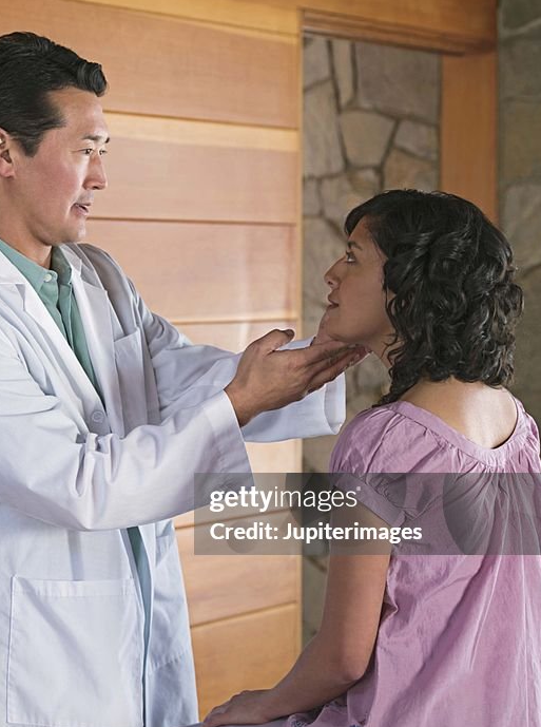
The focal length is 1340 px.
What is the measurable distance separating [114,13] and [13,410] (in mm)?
1255

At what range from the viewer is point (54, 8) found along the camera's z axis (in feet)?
8.61

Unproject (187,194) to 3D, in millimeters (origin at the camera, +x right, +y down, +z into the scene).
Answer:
(-181, -368, 2908)

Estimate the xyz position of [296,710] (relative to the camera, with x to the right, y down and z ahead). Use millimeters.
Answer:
(35, 469, 1827)

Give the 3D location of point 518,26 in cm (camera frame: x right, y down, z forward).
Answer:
(68, -93, 370)

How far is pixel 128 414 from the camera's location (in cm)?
209

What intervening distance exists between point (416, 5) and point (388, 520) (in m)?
2.10

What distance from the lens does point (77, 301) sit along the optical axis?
2.06 metres

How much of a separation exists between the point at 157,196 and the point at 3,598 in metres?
1.22

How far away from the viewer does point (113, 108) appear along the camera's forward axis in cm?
275

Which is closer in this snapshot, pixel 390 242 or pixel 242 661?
pixel 390 242

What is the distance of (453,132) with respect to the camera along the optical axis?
3.84 metres

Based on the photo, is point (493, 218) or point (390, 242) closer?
point (390, 242)

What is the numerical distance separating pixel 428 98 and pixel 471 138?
68cm

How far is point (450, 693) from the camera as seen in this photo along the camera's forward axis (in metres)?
1.70

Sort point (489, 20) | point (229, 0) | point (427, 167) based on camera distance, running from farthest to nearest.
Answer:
point (427, 167)
point (489, 20)
point (229, 0)

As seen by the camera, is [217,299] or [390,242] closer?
[390,242]

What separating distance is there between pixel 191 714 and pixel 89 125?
92 cm

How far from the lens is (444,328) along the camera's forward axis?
1747 millimetres

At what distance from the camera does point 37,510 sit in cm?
176

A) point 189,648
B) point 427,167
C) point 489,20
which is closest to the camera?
point 189,648

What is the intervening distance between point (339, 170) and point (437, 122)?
36 cm

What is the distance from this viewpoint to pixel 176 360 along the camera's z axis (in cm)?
224
